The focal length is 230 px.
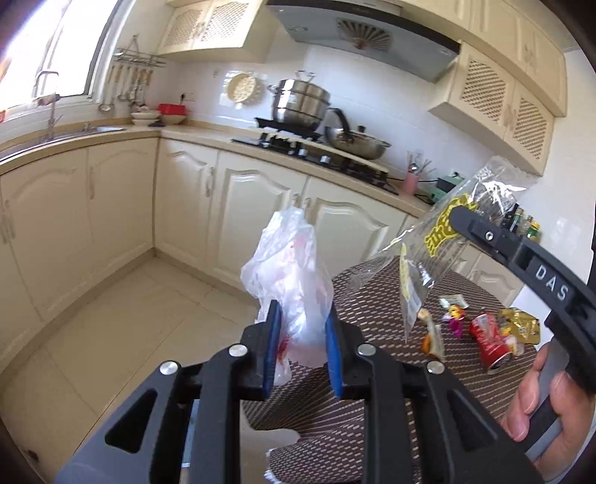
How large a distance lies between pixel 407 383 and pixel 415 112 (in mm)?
1466

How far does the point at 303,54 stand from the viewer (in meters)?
1.065

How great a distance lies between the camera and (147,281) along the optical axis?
3.550 feet

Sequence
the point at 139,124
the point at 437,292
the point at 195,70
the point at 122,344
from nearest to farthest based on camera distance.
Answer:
the point at 437,292
the point at 122,344
the point at 139,124
the point at 195,70

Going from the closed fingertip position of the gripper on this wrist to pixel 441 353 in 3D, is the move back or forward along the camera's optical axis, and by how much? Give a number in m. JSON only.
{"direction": "forward", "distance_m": 0.119}

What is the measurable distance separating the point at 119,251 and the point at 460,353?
54.64 inches

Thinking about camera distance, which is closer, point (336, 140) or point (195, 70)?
point (336, 140)

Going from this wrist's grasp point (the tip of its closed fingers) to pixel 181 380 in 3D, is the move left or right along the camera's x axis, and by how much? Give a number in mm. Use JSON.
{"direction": "left", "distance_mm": 44}

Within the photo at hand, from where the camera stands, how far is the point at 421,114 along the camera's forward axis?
1.057 metres

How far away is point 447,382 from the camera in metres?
0.057

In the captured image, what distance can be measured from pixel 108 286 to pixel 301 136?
125.8 cm

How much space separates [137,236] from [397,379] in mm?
1371

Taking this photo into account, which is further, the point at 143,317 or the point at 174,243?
the point at 174,243

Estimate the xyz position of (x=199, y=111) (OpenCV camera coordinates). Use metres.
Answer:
(-0.753, -1.027, 1.366)

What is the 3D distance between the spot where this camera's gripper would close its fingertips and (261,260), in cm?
3.8

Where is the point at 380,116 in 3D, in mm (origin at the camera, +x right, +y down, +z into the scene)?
(474, -784, 1131)

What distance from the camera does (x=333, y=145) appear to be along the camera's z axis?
95.9 cm

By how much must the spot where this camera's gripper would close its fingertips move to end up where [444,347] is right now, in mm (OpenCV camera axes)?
(220, 115, 146)

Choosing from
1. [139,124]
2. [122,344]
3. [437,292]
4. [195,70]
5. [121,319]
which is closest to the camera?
[437,292]

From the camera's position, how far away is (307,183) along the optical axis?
0.855 meters

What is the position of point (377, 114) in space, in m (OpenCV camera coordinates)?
(0.454, -0.797, 1.131)

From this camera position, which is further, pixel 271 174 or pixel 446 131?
pixel 446 131

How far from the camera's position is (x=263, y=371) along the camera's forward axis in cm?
7.3

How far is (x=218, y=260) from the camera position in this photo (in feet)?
3.708

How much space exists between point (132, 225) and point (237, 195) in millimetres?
639

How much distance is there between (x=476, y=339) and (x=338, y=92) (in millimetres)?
1387

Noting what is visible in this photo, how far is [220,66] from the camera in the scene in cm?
118.6
